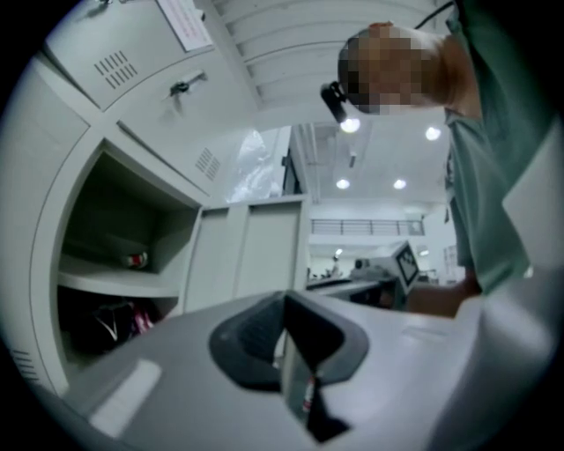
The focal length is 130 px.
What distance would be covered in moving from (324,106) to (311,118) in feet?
0.589

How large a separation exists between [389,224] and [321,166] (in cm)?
438.4

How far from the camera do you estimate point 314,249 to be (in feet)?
21.082

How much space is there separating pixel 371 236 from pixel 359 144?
410.0 centimetres

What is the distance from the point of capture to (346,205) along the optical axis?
6314mm

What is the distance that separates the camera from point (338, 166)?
16.068 ft

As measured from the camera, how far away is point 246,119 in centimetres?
41.9

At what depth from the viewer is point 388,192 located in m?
5.695

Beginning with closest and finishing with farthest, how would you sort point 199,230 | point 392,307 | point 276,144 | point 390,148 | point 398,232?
point 392,307 → point 199,230 → point 276,144 → point 390,148 → point 398,232

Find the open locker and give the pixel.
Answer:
(115, 238)

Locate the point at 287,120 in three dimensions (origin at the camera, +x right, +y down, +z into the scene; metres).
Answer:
(0.043, -1.075, 1.145)

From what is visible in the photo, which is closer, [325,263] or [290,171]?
[290,171]

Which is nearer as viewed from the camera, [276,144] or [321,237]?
[276,144]

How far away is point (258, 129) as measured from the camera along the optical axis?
1.285 metres

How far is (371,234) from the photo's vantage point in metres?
5.632

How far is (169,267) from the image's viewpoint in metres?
0.314

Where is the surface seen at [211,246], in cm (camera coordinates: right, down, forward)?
(-14.6, 4.2, 24.7)

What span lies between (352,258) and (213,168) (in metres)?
7.094
